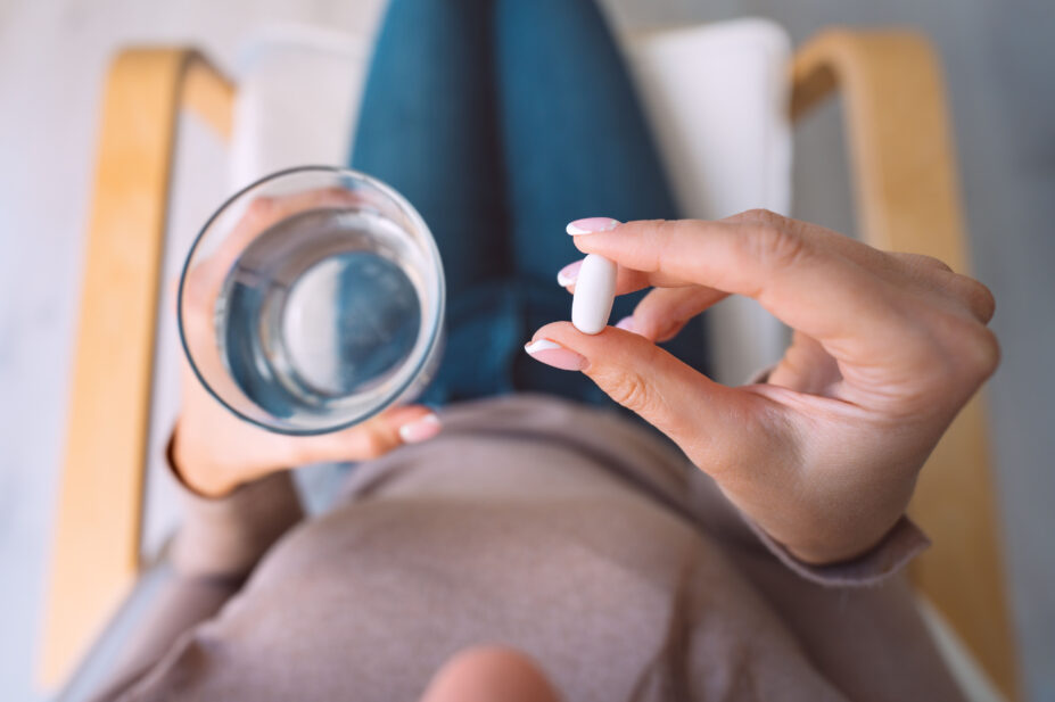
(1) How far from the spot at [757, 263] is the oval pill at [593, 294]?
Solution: 3.7cm
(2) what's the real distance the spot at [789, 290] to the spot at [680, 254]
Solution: 2.2cm
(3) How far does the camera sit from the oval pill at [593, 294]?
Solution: 19.0cm
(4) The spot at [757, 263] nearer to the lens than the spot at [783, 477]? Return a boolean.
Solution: true
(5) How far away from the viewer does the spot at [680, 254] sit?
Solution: 17.4cm
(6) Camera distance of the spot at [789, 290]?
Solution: 16.9cm
